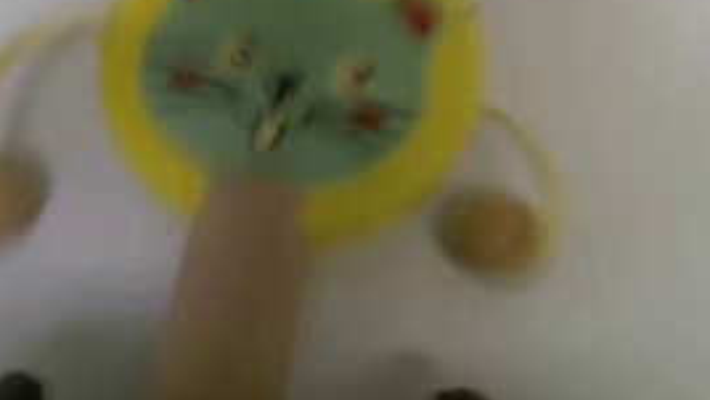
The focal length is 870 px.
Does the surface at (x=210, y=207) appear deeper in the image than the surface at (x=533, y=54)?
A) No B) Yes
A) No

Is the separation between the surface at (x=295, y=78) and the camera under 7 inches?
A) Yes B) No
A) Yes

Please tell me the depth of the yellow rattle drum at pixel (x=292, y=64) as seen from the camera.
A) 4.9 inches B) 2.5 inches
A) 4.9 inches

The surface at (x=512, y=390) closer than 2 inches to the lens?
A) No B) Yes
A) No

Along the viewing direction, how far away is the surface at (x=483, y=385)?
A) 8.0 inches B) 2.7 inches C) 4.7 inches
C) 4.7 inches

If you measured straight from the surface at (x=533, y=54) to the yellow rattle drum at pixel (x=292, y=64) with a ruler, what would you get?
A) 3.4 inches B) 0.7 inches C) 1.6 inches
C) 1.6 inches

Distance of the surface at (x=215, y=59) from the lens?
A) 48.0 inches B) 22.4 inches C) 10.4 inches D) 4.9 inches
D) 4.9 inches

